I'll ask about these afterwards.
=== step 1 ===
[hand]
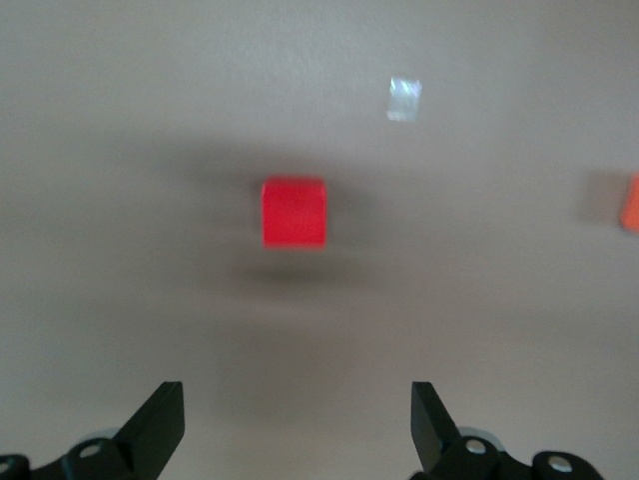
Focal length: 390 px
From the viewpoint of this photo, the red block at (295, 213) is 0.294 metres away.
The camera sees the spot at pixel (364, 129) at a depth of 0.321 metres.
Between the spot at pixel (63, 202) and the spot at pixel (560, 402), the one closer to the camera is the spot at pixel (63, 202).
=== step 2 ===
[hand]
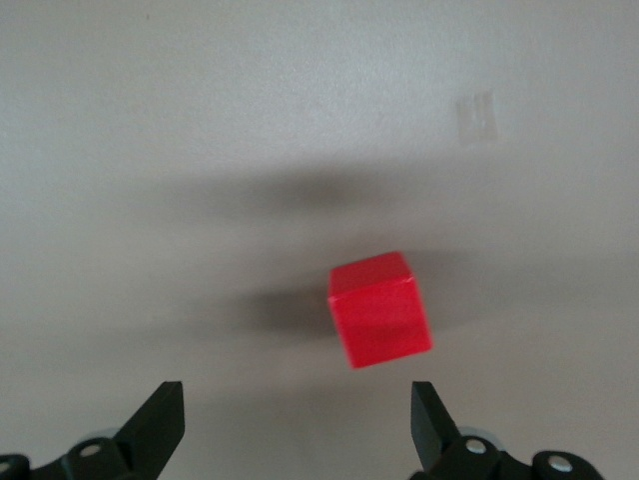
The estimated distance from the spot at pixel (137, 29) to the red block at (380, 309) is 0.211 metres.
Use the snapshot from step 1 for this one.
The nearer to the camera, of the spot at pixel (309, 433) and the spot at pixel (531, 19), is the spot at pixel (531, 19).
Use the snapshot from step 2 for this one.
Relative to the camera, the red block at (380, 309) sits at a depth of 0.214 metres.
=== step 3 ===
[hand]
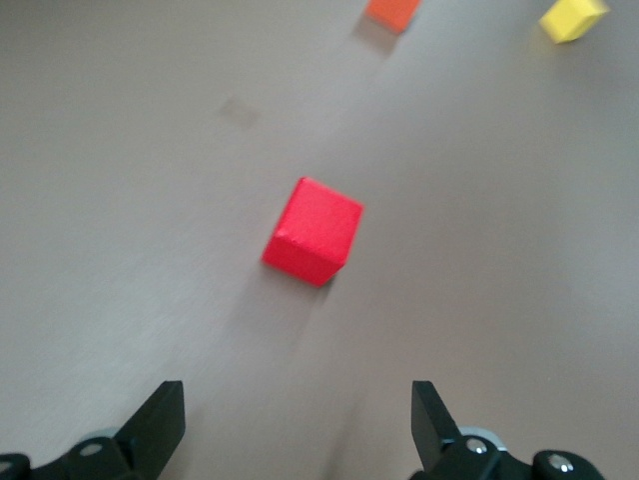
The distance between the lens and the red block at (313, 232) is 0.245 metres.
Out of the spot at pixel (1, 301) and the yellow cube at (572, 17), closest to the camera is the spot at pixel (1, 301).
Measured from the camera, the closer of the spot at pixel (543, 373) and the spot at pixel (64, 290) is the spot at pixel (64, 290).
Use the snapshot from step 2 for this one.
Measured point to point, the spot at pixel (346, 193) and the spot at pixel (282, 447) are 0.200 metres apart.
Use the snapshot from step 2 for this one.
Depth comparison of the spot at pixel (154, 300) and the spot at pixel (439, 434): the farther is the spot at pixel (154, 300).
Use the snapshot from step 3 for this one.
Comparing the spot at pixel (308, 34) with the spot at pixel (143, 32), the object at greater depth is the spot at pixel (308, 34).
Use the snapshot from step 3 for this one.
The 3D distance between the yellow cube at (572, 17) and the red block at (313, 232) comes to 0.583 metres.
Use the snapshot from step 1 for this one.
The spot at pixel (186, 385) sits 0.395 metres from the camera.
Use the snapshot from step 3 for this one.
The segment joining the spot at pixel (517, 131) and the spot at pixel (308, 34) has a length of 0.263 metres.
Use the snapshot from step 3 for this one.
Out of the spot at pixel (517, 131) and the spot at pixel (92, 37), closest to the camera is the spot at pixel (92, 37).
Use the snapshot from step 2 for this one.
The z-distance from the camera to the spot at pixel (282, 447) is 0.295 metres.
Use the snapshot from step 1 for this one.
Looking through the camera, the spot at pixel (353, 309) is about 0.376 metres away.
